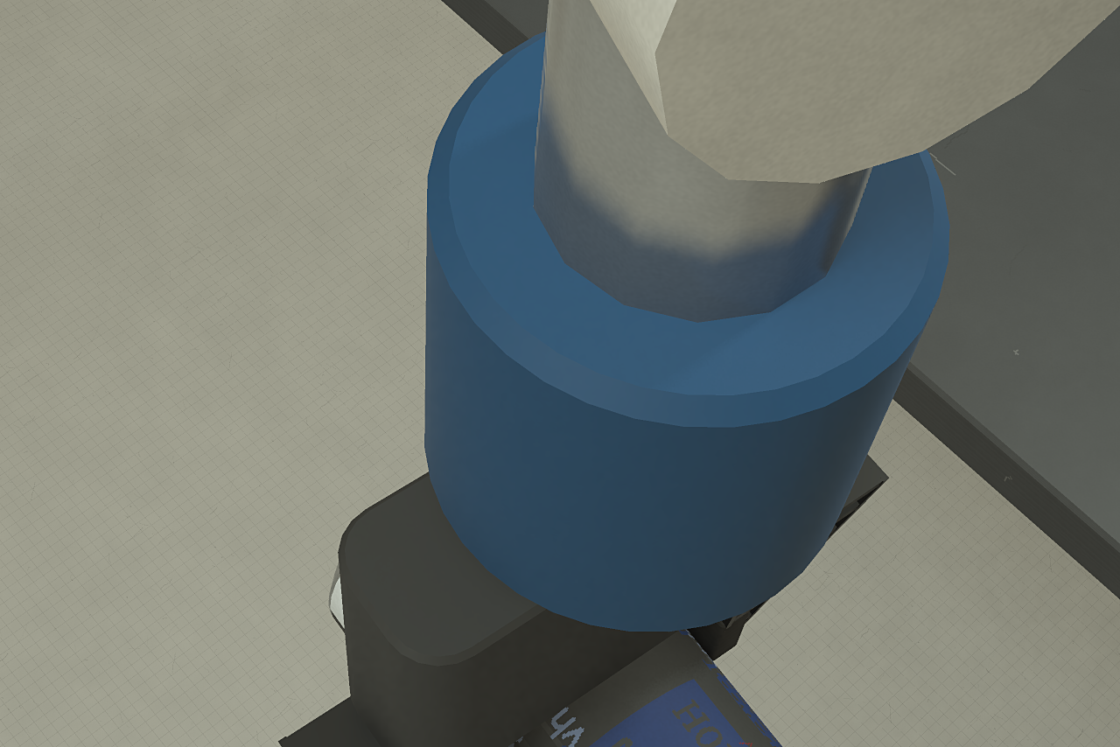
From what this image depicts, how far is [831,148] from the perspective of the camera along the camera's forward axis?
0.18 metres

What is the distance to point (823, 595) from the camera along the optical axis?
1619mm

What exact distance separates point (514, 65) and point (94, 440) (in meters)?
1.49

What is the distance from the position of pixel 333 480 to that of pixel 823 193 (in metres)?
1.48

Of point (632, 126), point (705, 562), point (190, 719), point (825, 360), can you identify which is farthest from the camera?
point (190, 719)

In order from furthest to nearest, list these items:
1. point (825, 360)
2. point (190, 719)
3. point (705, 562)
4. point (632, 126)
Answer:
point (190, 719)
point (705, 562)
point (825, 360)
point (632, 126)

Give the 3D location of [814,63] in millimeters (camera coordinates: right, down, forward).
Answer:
(25, -30, 168)

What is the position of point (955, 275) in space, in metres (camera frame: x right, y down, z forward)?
(0.172, -0.042, 0.751)

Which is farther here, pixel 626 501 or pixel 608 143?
pixel 626 501

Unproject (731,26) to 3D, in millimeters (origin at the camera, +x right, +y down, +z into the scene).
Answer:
(16, -32, 158)

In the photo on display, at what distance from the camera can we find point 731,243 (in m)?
0.21

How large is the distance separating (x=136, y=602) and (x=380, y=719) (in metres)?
1.32

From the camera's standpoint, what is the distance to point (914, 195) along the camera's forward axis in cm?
24.1

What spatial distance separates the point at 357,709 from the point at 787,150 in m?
0.18

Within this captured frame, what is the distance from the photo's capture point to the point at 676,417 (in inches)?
8.71

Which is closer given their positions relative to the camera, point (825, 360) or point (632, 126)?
point (632, 126)

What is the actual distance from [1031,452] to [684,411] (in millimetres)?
516

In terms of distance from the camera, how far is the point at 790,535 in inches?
10.28

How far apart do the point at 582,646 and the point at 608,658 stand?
0.02 metres

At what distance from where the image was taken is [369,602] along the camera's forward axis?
28.0 centimetres

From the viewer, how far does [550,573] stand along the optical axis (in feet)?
0.88

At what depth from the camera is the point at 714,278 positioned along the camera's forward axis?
0.716ft
